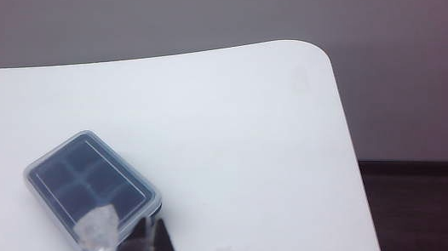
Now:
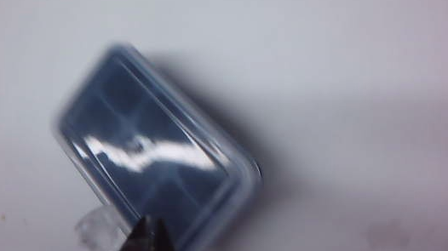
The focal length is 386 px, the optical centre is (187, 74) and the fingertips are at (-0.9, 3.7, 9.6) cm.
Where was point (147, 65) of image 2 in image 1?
[105, 142]
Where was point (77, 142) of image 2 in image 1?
[39, 187]
